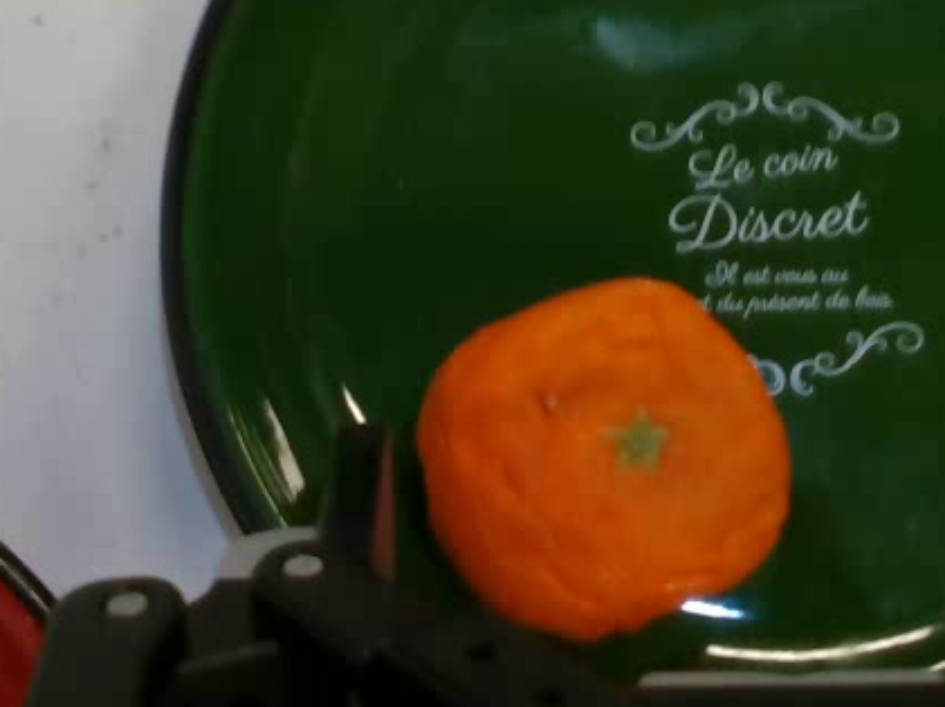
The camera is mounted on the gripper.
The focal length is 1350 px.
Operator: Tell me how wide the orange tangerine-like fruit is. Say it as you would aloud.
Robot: sixty millimetres
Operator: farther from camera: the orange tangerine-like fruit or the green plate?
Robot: the green plate
